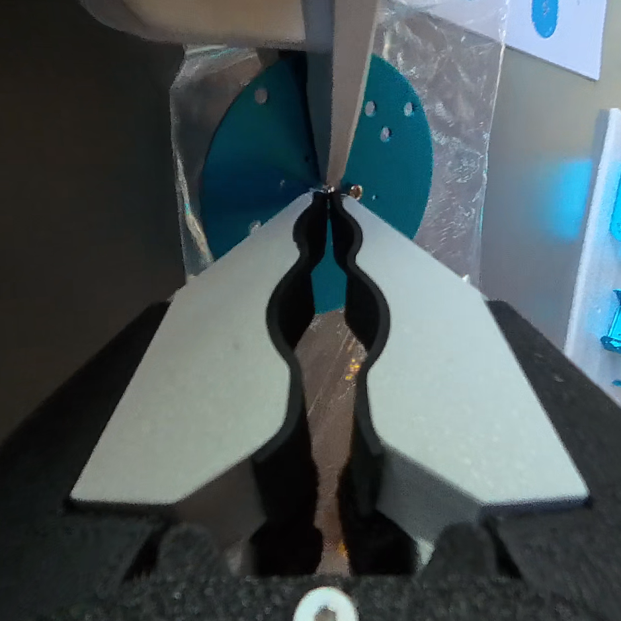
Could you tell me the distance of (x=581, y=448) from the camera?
70mm

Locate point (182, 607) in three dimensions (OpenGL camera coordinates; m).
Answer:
(-0.012, -0.027, -0.055)

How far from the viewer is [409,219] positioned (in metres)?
0.176

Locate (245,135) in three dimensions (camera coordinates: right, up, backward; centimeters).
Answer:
(-1.6, 4.6, -13.3)

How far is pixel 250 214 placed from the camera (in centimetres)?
14.4

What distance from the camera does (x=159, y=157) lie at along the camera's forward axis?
16.2 centimetres

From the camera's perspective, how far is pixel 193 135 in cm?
16.8

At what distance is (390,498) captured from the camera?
2.92 inches

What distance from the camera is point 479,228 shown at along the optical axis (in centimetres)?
27.9

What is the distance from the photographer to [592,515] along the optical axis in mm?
64

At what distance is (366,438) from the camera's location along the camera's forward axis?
7.3 centimetres
